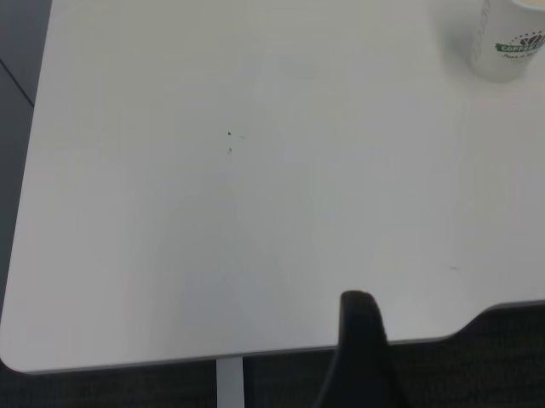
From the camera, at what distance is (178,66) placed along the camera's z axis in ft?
2.077

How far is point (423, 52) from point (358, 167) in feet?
0.584

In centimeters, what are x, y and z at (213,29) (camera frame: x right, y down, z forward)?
(-8.1, -22.7, 65.6)

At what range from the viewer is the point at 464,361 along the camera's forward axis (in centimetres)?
143.6

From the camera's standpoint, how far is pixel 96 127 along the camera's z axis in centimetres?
59.9

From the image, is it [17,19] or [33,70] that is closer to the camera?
[17,19]

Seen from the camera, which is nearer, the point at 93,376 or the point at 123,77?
the point at 123,77

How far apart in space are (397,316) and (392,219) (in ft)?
0.329

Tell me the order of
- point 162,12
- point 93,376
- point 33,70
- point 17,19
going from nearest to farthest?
point 162,12 → point 17,19 → point 33,70 → point 93,376

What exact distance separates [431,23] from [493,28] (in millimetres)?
112

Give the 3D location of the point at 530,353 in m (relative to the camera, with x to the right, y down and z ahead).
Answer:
(0.689, 0.392, 1.438)

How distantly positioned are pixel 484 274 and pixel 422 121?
0.604 ft

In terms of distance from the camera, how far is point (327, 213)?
0.538 meters

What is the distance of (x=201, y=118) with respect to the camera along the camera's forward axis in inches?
23.54

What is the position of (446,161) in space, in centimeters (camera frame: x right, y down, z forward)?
(18.0, -5.3, 56.0)

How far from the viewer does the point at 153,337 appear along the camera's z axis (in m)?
0.491

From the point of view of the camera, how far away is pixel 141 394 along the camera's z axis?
4.893 ft

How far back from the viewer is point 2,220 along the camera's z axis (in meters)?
1.210

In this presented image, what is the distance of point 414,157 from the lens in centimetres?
56.3

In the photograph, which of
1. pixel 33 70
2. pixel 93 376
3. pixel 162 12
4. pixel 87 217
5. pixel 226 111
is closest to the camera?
pixel 87 217

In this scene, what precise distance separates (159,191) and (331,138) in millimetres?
197

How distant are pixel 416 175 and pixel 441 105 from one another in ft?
0.318

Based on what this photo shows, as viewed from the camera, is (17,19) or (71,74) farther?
(17,19)
